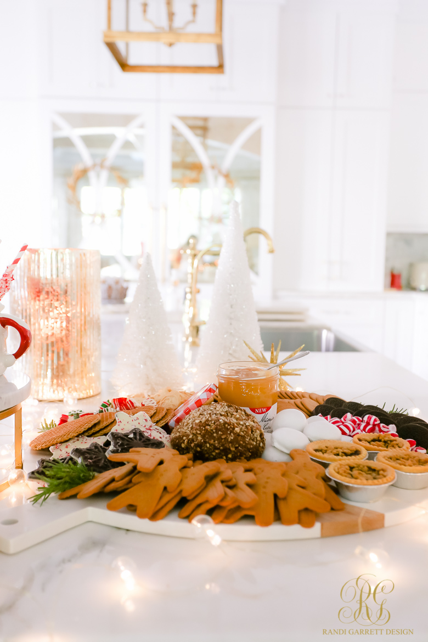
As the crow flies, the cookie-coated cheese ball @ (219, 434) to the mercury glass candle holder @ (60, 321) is 42.3 cm.
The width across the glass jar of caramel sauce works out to 7.1 cm.
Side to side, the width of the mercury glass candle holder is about 13.2 cm.
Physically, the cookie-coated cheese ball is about 10.5 cm in length.
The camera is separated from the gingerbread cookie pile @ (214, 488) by 77.9 cm.
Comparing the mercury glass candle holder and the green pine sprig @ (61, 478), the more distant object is the mercury glass candle holder.
